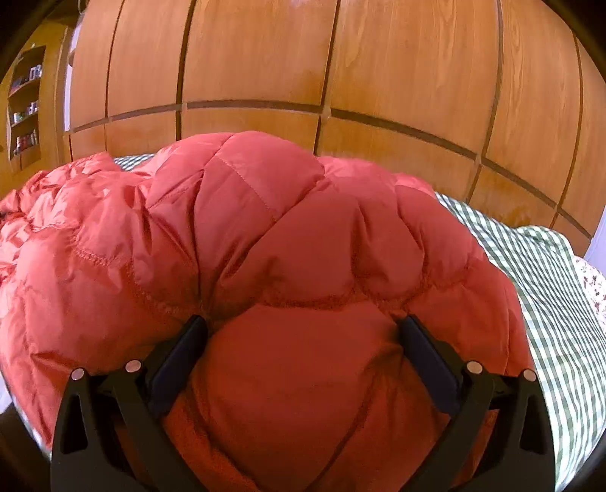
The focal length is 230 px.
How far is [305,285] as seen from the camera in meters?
0.113

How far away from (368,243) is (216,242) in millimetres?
80

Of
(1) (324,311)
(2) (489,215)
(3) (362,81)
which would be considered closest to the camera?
(1) (324,311)

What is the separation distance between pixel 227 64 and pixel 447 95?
0.523 m

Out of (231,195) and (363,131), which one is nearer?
(231,195)

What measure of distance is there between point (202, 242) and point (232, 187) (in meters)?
0.034

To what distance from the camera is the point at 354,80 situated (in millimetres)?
394

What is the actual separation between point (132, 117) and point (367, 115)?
0.696m

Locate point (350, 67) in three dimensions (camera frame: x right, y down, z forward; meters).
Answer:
(0.106, -0.410, 0.376)

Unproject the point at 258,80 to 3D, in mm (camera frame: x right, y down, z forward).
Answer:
(-101, -410, 424)

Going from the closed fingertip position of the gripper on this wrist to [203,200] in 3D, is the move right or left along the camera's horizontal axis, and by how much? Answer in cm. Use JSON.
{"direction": "left", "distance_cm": 5.4}

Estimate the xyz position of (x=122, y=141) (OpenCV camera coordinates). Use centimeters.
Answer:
(-60.6, -39.0, 54.3)

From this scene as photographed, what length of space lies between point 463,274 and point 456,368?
0.268 ft

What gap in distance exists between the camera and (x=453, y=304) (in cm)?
11.4

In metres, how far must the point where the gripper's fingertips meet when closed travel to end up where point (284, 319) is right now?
0.025

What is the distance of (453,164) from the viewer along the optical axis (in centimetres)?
45.9

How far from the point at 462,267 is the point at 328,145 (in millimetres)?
465

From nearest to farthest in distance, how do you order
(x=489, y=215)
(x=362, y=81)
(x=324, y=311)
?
(x=324, y=311), (x=362, y=81), (x=489, y=215)

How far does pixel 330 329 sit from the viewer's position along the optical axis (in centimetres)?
10.3

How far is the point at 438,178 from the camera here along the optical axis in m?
0.490

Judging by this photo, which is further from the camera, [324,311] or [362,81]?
[362,81]

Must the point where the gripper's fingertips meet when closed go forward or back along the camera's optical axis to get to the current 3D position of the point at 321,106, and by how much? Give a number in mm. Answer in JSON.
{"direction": "forward", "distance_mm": 319}

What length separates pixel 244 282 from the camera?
11.2cm

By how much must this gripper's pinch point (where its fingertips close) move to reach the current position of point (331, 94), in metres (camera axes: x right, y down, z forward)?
(0.066, -0.397, 0.296)

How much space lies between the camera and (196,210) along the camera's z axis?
11.5 centimetres

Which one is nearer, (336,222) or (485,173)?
(336,222)

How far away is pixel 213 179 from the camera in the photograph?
0.120m
